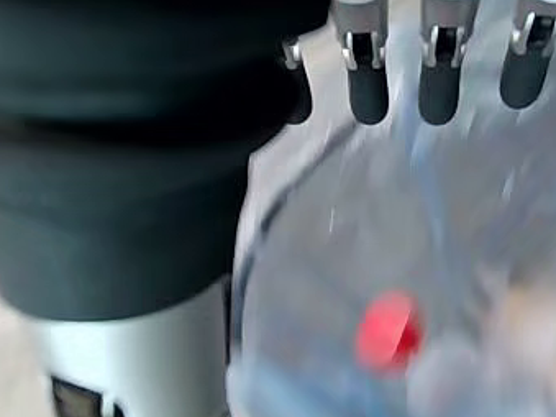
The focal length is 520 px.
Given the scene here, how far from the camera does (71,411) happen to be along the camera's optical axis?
0.252 feet

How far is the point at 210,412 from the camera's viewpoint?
11.1 centimetres

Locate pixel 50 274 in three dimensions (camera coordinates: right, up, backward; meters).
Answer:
(-0.026, -0.008, -0.063)

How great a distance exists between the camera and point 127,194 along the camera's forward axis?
5.8 cm

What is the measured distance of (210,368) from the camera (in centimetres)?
9.7

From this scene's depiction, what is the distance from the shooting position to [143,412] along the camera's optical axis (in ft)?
0.259

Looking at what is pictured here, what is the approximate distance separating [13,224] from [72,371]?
2.3 cm

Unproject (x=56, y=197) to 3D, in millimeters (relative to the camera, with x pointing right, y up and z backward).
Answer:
(-22, 1, -57)

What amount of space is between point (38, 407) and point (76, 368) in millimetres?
717

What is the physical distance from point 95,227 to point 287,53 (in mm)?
30

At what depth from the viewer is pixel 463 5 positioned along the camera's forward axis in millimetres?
149

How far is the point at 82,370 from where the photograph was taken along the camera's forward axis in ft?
0.233

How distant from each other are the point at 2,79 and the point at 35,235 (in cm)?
1.8

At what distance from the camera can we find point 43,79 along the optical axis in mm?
49

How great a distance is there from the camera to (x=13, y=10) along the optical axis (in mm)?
43

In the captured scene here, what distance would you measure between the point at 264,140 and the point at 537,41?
0.409ft

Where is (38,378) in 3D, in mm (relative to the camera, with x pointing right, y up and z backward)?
(-310, -223, -722)
